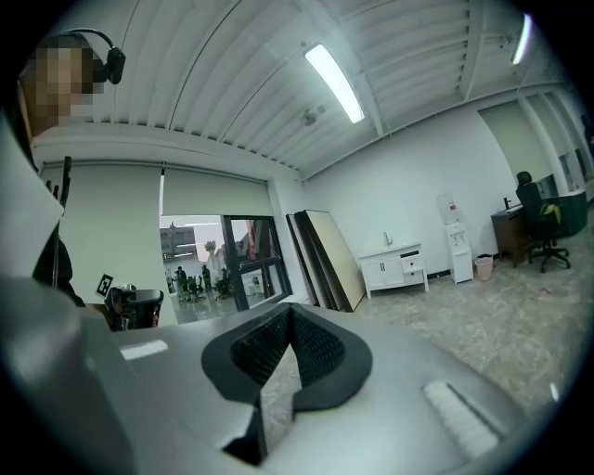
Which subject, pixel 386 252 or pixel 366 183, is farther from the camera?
pixel 366 183

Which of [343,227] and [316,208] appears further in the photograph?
[316,208]

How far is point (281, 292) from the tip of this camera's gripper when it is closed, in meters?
2.78

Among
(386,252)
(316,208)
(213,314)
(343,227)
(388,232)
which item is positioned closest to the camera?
(213,314)

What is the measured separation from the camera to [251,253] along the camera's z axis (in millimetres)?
2209

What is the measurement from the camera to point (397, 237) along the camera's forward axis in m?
2.24

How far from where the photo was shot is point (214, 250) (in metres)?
1.85

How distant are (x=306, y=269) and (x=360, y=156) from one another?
2.52 metres

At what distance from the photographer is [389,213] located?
2.30m

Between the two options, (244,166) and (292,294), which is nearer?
(244,166)

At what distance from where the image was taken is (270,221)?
2663mm

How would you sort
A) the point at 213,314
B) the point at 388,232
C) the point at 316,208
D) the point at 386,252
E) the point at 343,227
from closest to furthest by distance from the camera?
the point at 213,314
the point at 386,252
the point at 388,232
the point at 343,227
the point at 316,208

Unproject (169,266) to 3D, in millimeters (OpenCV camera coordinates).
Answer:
(-1465, 374, 1338)

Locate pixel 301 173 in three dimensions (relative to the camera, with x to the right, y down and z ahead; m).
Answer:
(0.213, -1.530, 3.267)

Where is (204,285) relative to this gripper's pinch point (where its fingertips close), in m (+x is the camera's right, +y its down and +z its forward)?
(-1.161, 0.612, 1.531)

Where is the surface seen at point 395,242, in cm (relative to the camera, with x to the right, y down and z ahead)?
(191.5, 13.4, 226.0)

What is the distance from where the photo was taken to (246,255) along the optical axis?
2139mm

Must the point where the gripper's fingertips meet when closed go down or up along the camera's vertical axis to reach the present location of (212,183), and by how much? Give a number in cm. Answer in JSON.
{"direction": "up", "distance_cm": 83.3}

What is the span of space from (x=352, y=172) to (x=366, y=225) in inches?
45.81

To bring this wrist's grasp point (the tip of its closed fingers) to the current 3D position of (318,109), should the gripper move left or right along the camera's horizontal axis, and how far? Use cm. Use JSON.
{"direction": "right", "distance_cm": 38.4}

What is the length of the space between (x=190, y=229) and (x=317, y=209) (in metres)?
2.60

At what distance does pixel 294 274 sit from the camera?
246.1cm

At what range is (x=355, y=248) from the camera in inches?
108.80

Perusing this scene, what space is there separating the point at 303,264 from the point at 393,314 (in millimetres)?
1565

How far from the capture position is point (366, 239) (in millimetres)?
2621

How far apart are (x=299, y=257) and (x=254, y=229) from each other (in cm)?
91.9

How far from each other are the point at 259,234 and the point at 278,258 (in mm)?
573
